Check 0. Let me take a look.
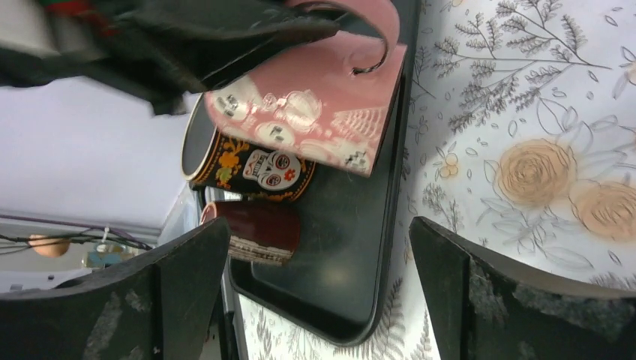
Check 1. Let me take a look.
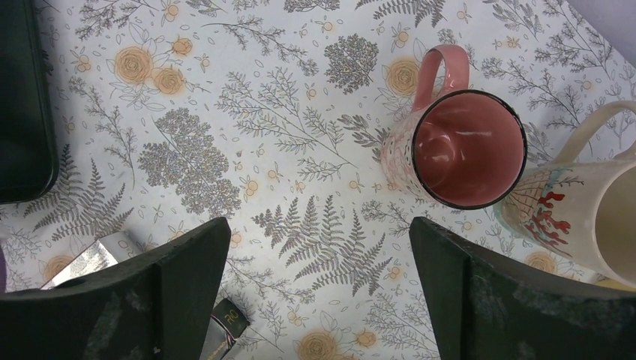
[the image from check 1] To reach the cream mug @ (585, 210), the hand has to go right.
